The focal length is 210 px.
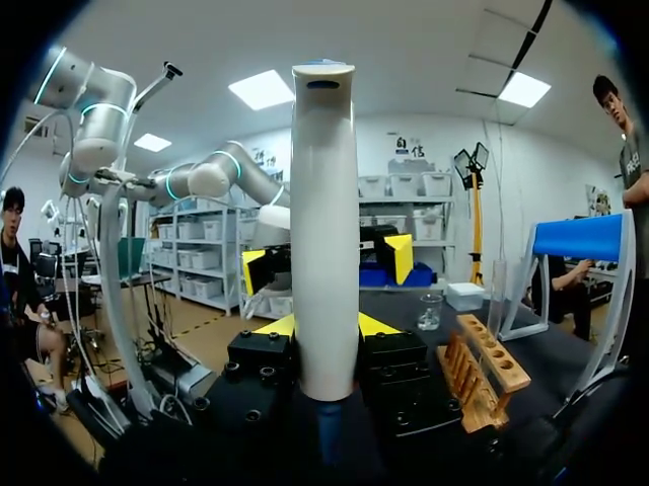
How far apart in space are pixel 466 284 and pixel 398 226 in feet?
4.319

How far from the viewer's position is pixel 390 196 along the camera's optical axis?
6.357 ft

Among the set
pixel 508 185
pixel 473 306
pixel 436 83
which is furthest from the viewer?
pixel 508 185

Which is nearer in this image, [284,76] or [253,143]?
[284,76]

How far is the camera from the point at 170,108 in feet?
5.999

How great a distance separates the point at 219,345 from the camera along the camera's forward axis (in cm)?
161.2

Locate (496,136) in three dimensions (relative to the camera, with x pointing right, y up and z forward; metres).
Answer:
(2.333, 1.417, 2.048)

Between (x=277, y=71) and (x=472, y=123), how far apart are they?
2.535 m

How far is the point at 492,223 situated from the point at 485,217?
13.2 centimetres

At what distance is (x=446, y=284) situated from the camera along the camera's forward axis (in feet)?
6.009

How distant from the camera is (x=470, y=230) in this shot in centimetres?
218.0

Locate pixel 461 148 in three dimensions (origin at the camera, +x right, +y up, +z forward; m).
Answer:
(1.711, 1.152, 2.201)

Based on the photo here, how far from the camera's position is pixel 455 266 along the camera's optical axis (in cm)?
221.1

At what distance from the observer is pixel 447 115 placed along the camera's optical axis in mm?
2231

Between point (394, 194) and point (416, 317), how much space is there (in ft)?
5.266

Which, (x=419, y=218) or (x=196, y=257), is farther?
(x=196, y=257)

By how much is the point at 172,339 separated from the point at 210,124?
2.864 m

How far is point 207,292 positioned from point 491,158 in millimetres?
4312

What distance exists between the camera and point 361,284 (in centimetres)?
194.2

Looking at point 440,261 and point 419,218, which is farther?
point 440,261

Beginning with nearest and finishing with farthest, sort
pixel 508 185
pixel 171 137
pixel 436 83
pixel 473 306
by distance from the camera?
pixel 473 306, pixel 436 83, pixel 508 185, pixel 171 137

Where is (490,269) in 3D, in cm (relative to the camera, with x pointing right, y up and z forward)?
(201.7, -40.4, 210.4)

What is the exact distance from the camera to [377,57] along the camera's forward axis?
4.637 ft
